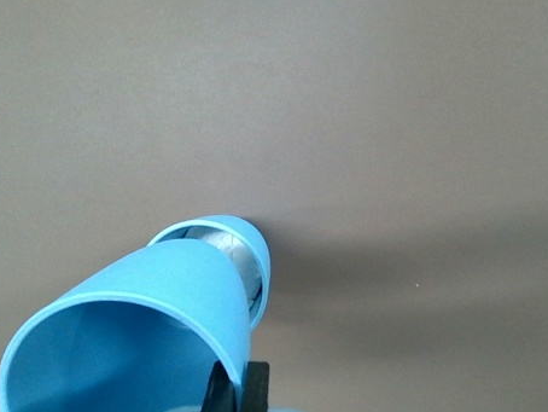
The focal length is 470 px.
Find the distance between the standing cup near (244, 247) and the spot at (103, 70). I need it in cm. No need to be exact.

18

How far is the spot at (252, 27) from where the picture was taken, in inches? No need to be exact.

14

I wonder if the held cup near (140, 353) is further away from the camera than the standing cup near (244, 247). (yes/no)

no

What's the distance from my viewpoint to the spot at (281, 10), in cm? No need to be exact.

35

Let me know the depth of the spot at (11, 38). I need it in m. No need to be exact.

0.37

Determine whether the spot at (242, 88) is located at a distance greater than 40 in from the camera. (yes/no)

no

